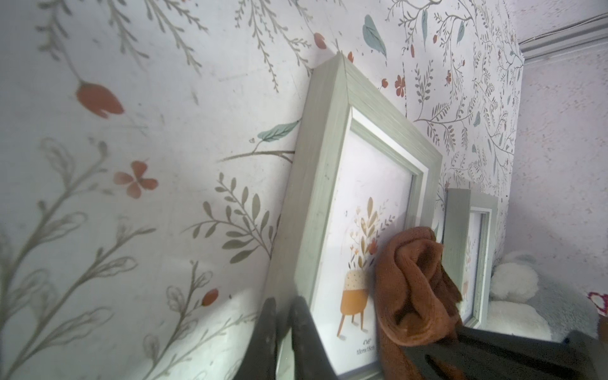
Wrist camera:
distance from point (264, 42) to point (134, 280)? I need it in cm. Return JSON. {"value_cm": 11.0}
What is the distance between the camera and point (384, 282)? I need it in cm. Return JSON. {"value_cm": 14.4}
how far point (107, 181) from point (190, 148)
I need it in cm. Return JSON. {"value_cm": 2.9}
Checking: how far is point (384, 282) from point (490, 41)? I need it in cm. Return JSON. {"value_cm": 39.3}
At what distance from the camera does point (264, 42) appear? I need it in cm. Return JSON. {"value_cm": 10.2}
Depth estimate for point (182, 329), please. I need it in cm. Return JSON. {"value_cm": 8.9}
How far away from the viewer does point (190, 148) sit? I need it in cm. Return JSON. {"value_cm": 8.7}
